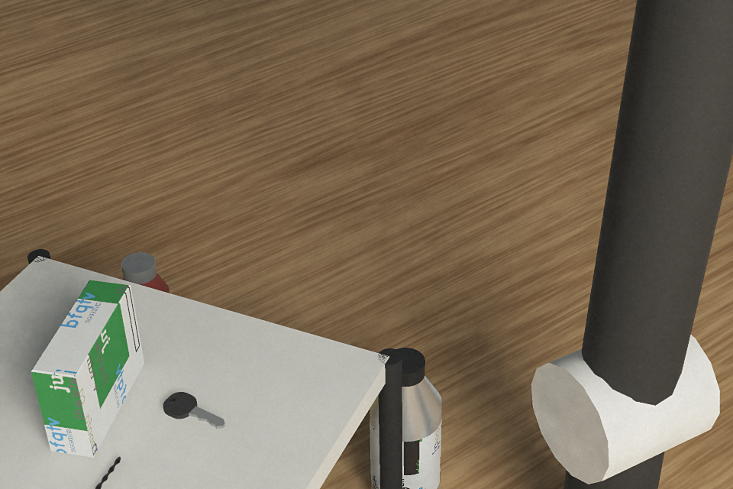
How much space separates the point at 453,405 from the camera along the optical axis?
43.18 inches

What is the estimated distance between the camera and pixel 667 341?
30.09 inches

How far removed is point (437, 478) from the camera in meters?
0.99

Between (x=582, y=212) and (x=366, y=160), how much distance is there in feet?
0.85

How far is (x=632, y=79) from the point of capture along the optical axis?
26.39 inches

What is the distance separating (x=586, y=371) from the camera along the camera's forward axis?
803 mm

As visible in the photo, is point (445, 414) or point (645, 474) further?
point (445, 414)

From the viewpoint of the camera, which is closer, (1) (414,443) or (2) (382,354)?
(2) (382,354)

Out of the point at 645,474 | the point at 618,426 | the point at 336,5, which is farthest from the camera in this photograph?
the point at 336,5

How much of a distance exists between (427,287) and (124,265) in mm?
314

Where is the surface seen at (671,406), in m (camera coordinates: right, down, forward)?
(0.202, 0.107, 0.806)

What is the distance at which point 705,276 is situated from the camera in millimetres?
1236

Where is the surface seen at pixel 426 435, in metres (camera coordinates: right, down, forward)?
(0.047, 0.148, 0.947)

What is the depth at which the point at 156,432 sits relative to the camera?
780mm

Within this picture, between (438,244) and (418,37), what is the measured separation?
0.47 metres

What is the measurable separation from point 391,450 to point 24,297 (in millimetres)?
290

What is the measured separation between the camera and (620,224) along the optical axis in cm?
72.1
